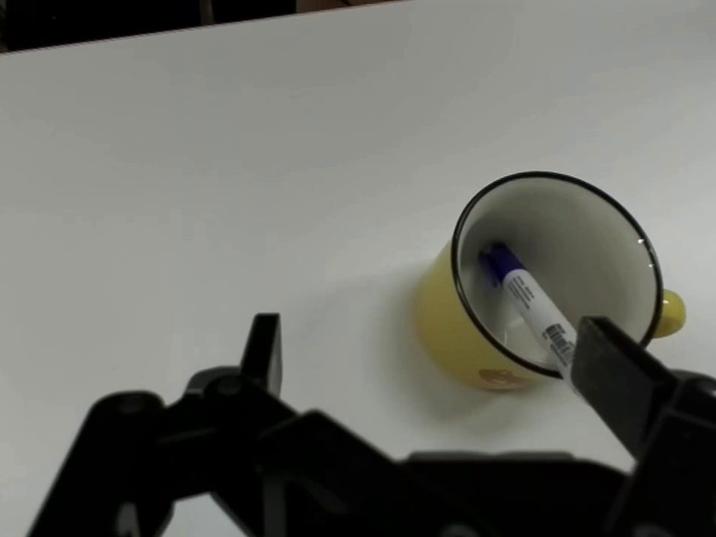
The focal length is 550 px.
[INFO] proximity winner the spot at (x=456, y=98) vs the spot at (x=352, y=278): The spot at (x=352, y=278).
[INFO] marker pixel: (x=538, y=306)
